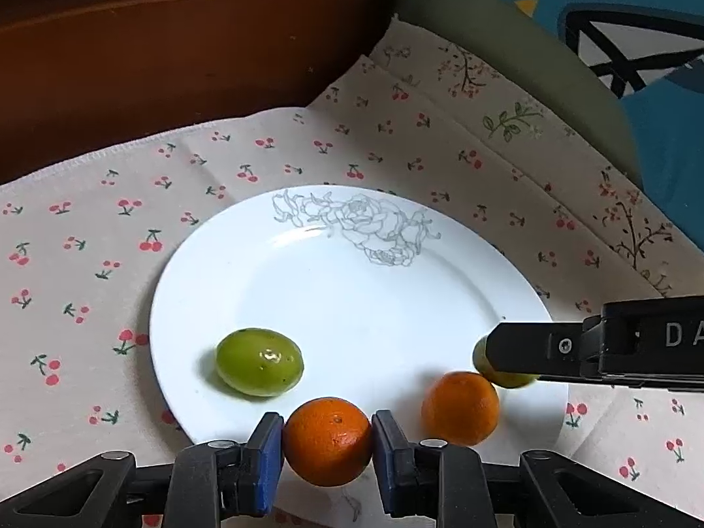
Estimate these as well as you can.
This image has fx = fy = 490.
> Taking x to grow rightward, would the offset dx = x_centre - x_object for the dark wooden cabinet near [102, 25] be positive or negative?
[a] negative [b] positive
b
> If the small orange near [459, 408] is pushed straight away from the green fruit near [259, 362], which way does the small orange near [459, 408] slide in the image, left or right?
[a] right [b] left
a
